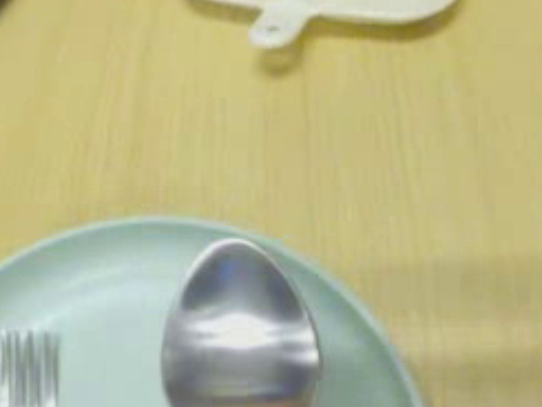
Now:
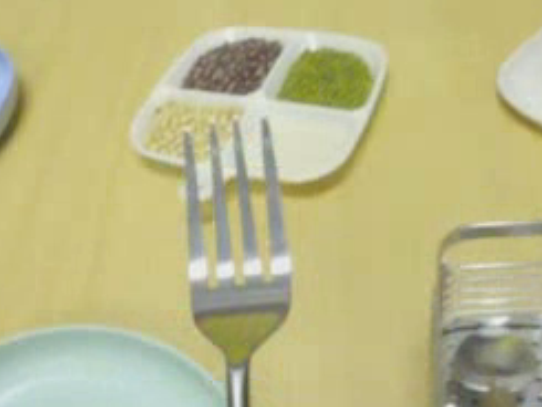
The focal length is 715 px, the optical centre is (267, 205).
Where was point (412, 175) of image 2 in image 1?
[537, 18]
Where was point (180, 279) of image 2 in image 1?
[253, 150]
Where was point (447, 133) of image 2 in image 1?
out of view
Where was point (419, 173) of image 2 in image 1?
out of view
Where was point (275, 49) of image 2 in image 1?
out of view
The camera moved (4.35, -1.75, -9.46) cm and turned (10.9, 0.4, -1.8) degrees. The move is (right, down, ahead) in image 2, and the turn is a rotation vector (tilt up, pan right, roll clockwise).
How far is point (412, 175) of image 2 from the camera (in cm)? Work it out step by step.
Same point in image 1: (537, 18)
Lens distortion: too large to triangulate
Depth by eye ≈ 43.0 cm
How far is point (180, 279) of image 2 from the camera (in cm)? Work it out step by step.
Same point in image 1: (253, 150)
Lens distortion: too large to triangulate
Depth by eye ≈ 39.4 cm
